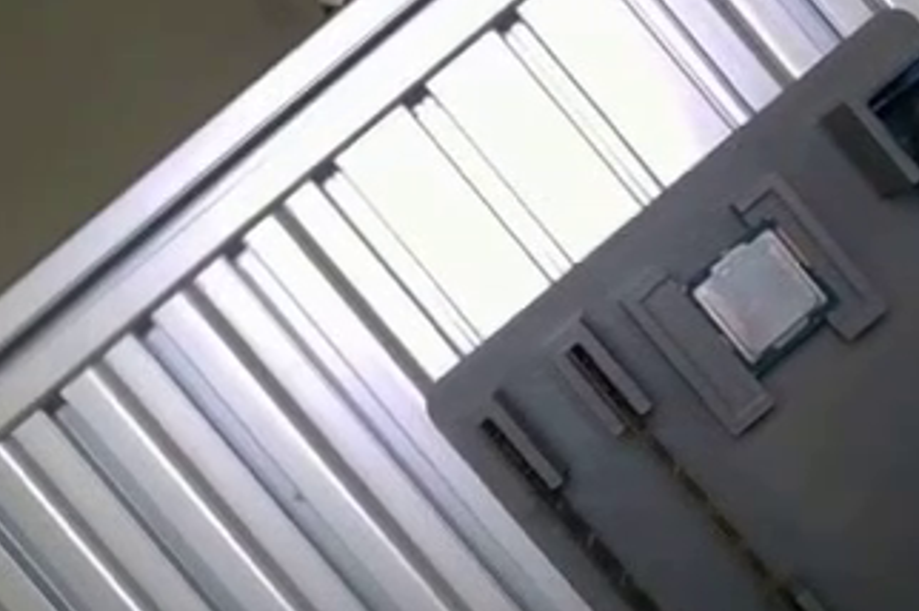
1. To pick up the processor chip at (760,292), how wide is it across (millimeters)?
A grasp on the processor chip at (760,292) requires a jaw opening of about 33mm.
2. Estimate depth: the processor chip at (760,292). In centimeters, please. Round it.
The camera sees the processor chip at (760,292) at a depth of 36cm.
